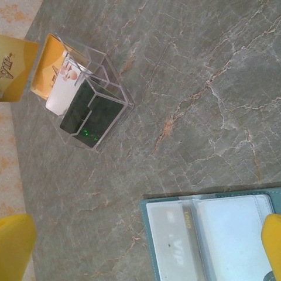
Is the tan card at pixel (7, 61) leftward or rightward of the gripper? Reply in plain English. To grasp the tan card at pixel (7, 61), the jaws have to slide left.
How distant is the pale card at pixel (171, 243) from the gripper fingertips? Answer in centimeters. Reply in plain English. The gap between the jaw tips and the pale card at pixel (171, 243) is about 15.8 centimeters.
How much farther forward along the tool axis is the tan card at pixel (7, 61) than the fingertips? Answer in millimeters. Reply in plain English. For the fingertips to be even with the tan card at pixel (7, 61), the arm must advance 189 millimeters.
